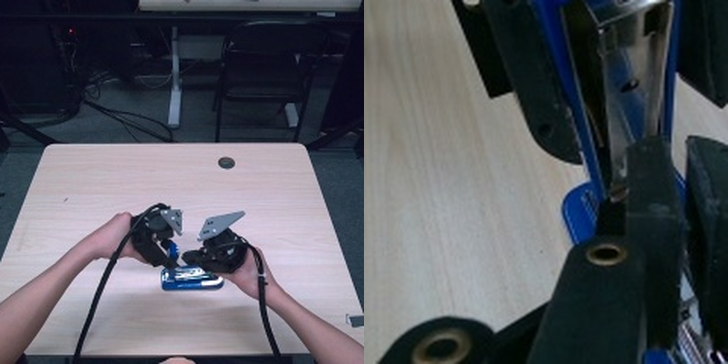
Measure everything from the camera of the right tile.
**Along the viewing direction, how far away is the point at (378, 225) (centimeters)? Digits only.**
22.3

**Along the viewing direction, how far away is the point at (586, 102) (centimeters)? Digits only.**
10.3

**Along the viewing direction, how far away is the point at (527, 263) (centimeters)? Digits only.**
19.8

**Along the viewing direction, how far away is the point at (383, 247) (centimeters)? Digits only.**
21.7

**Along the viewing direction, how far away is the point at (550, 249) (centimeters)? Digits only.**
19.8

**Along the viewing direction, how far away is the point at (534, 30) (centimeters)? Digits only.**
9.5

